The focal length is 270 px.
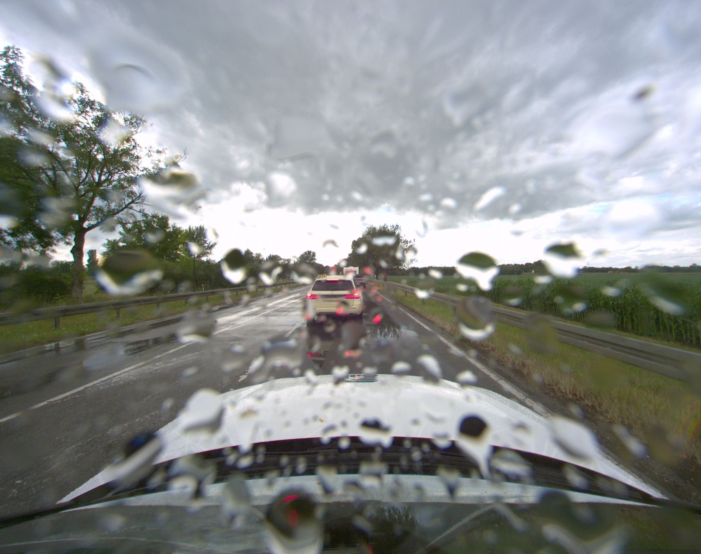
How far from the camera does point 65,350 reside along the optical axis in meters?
7.91

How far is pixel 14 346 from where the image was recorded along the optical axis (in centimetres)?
613

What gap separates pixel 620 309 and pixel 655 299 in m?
1.44

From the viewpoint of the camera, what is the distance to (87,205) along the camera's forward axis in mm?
12875

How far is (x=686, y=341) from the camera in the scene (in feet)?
28.8

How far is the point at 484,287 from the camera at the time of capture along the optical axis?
22482 mm

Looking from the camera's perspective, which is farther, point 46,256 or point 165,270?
point 165,270

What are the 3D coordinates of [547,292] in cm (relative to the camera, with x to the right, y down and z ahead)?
(1107, 85, 1516)

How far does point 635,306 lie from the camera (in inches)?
407

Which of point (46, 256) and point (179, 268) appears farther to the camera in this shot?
point (179, 268)

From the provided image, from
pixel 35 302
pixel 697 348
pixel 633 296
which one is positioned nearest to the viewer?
pixel 697 348

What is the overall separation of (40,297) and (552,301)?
3575cm

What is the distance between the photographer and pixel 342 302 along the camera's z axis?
7.97m

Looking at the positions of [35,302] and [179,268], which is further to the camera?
[179,268]

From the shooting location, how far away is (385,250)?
47.3m

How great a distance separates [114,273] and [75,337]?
35.6 meters

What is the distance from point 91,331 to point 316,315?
6.54m

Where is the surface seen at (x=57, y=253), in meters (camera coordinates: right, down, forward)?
(-25.35, -2.01, 23.58)

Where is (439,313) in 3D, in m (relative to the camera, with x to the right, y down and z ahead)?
(3.00, 1.21, 9.05)

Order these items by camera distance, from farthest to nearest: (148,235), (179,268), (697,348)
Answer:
(179,268), (148,235), (697,348)

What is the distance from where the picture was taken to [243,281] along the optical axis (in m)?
48.5

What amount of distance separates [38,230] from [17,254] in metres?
5.36

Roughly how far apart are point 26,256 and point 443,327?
107ft
